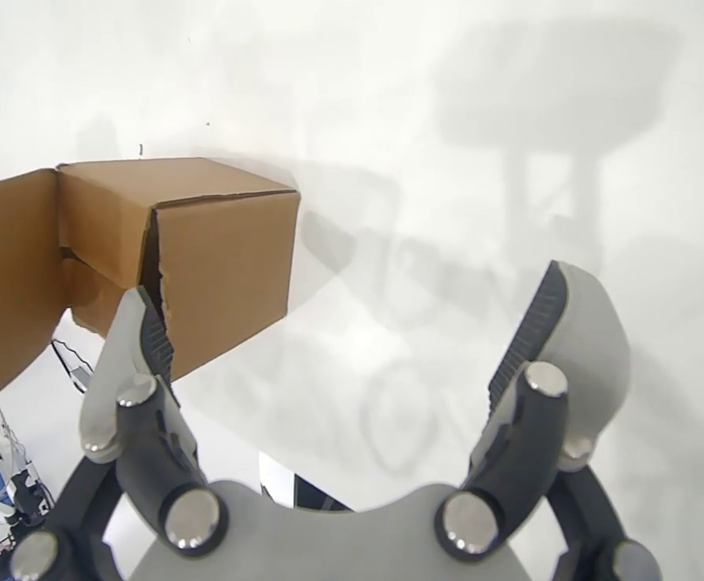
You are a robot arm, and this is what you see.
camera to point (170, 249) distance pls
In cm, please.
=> I'd say 13.0cm.
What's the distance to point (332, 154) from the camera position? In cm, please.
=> Around 17.7cm.
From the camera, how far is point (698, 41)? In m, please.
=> Maybe 0.106m.
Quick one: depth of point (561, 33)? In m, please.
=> Maybe 0.121m.
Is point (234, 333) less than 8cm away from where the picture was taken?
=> no
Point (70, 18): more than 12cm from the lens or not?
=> yes
